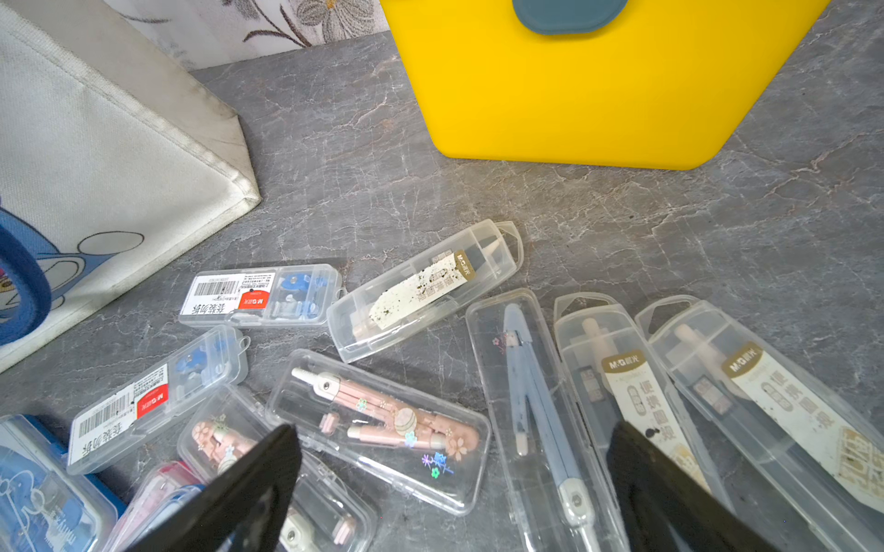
The yellow lidded box @ [599, 86] is the destination. Which way should the pink compass case @ [383, 429] be pushed: left or right? -> Right
From the pink compass case @ [383, 429], which vertical direction in the image leads to the yellow lidded box @ [599, 86]? Say up or down. -> Up
